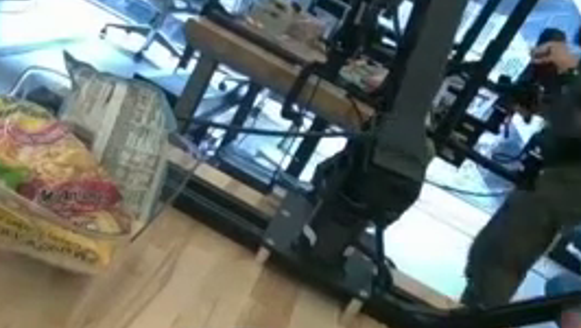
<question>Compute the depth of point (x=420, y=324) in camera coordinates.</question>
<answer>Around 75.2 centimetres.</answer>
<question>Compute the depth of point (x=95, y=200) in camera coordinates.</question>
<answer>Around 50.6 centimetres.</answer>
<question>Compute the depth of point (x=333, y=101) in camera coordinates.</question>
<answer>Around 205.9 centimetres.</answer>
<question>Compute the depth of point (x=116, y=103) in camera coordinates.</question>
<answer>Around 57.8 centimetres.</answer>
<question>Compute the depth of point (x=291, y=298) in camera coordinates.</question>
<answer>Around 69.8 centimetres.</answer>
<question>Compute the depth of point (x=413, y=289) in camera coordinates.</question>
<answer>Around 85.8 centimetres.</answer>
